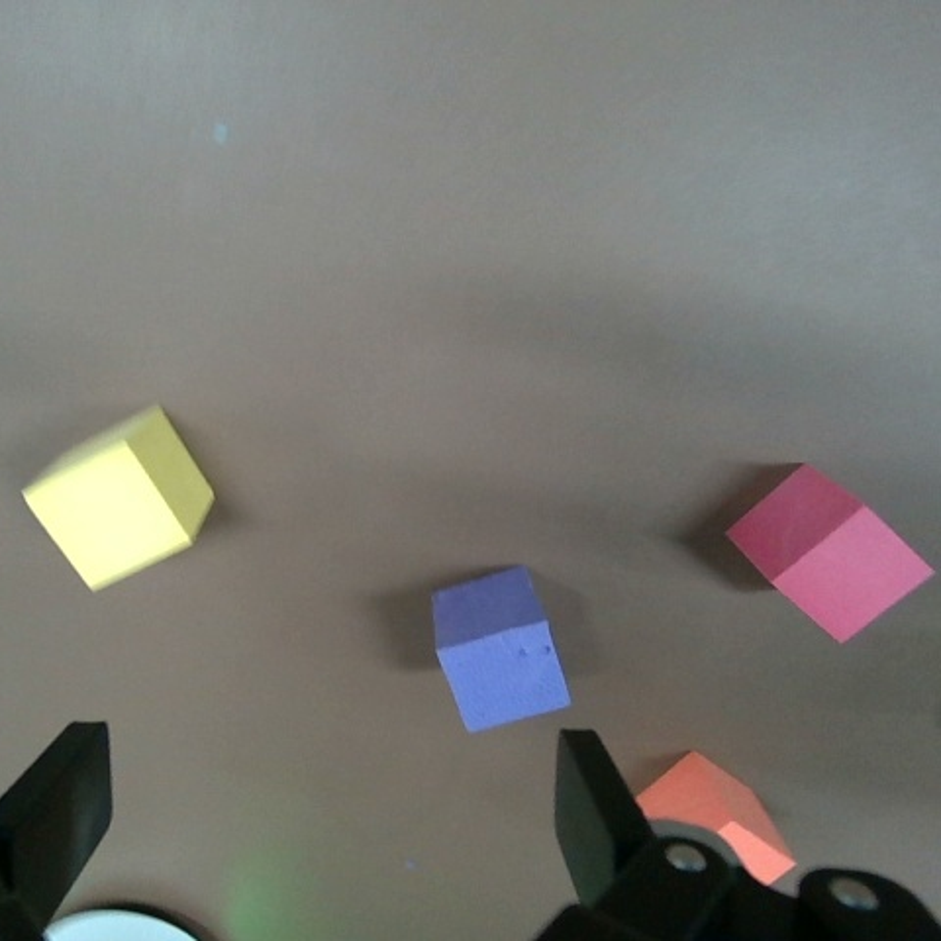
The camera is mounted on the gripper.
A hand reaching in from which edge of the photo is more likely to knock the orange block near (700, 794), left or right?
right
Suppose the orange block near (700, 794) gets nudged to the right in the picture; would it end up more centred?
no
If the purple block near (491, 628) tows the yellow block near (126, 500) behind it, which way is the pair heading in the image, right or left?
right
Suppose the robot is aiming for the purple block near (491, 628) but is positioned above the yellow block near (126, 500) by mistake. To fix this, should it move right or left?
right
